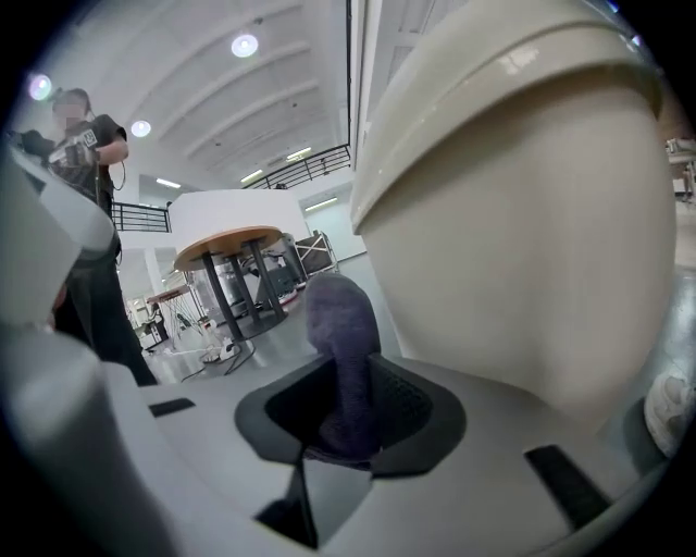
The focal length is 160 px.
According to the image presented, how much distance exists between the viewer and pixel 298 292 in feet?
8.215

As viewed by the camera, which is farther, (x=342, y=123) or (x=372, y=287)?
(x=342, y=123)

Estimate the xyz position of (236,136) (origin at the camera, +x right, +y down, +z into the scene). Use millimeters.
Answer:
(-4066, -4934, 4179)

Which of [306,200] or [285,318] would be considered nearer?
[285,318]

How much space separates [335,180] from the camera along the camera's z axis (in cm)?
456.9

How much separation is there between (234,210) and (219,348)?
3.412 metres

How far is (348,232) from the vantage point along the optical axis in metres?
5.771

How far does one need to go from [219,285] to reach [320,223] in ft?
16.464

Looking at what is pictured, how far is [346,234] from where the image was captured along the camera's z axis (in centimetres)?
578.3

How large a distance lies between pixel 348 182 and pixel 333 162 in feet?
3.057

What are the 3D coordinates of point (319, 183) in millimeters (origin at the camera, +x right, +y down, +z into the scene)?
(-907, -2727, 4587)

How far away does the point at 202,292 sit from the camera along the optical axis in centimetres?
193.5

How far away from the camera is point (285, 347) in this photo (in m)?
0.797

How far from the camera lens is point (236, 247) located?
1.215 metres

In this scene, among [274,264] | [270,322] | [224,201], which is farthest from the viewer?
[224,201]

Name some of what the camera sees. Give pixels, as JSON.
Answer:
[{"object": "cloth", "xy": [339, 327]}]

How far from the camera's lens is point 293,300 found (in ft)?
6.611

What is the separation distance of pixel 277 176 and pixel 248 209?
2.187m
